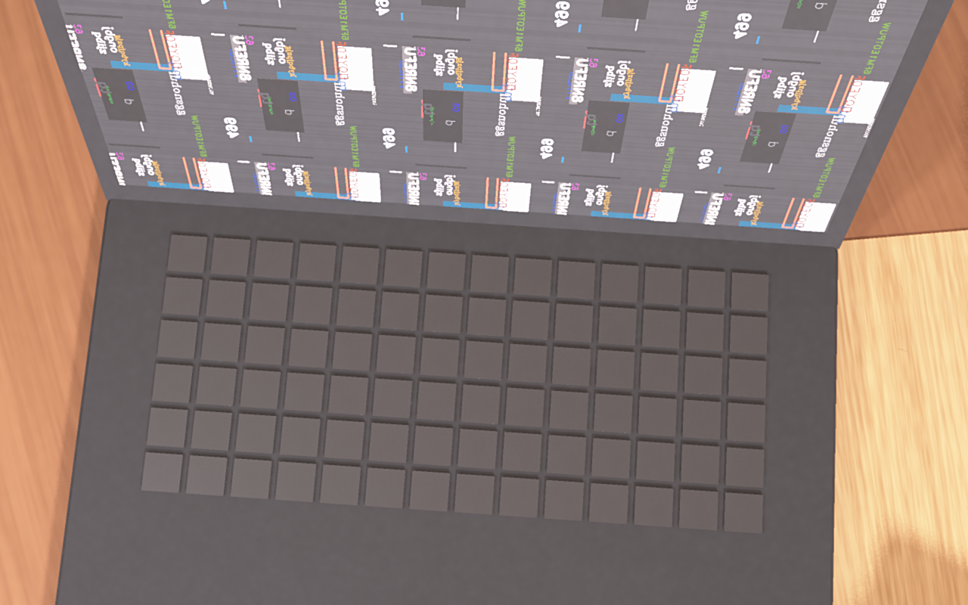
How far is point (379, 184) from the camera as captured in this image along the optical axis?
43.1 cm

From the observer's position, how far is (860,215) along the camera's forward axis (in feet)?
1.512

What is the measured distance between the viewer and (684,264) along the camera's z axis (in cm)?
44.5

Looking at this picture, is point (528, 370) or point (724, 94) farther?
point (528, 370)

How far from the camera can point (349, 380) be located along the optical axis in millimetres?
436

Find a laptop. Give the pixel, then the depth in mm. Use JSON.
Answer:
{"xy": [470, 295], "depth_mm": 442}

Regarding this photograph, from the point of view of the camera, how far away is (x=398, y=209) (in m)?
0.444

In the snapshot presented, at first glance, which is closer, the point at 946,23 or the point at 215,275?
the point at 215,275

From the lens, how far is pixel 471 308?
44.0 centimetres

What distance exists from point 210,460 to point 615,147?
0.214m

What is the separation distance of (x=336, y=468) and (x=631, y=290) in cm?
14.9

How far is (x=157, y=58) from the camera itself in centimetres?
38.6

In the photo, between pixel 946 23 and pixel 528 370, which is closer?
pixel 528 370

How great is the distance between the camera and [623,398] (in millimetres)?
434

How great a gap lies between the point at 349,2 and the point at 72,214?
18.4 cm

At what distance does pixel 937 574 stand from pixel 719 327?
14.2cm

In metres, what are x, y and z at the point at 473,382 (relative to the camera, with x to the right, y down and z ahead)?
(-0.004, 0.034, 0.436)

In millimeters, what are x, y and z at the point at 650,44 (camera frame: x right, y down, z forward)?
(61, -94, 368)
